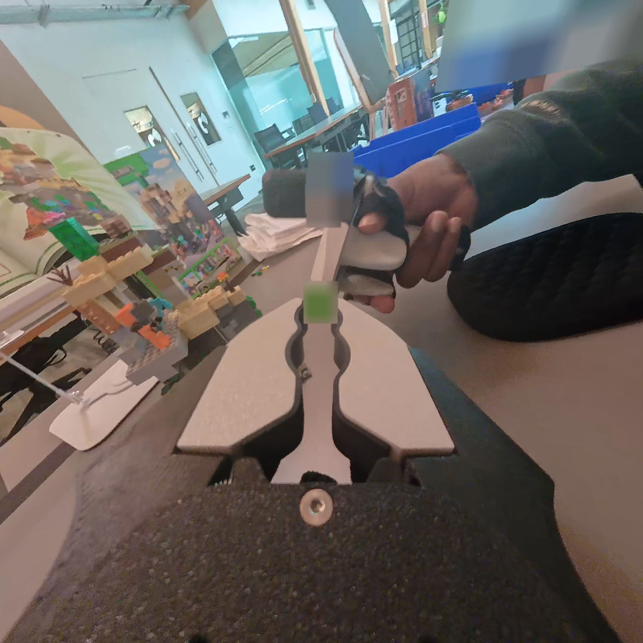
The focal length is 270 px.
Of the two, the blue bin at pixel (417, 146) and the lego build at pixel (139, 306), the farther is the blue bin.
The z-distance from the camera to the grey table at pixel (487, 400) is 19.4 centimeters.
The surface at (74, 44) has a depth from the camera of 352.9 centimeters.
